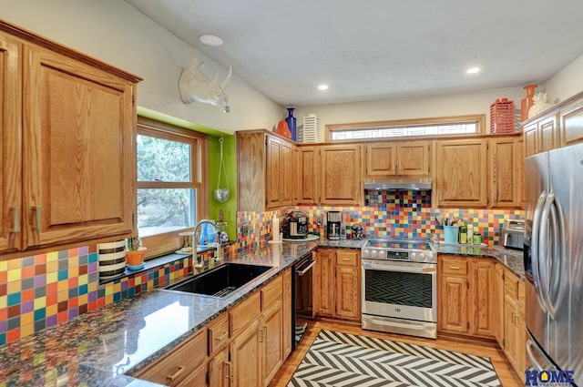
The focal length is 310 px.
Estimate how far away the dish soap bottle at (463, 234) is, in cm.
352.0
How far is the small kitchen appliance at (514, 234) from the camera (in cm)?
323.1
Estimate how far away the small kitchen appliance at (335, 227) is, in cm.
394.9
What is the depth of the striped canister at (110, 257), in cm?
179.8
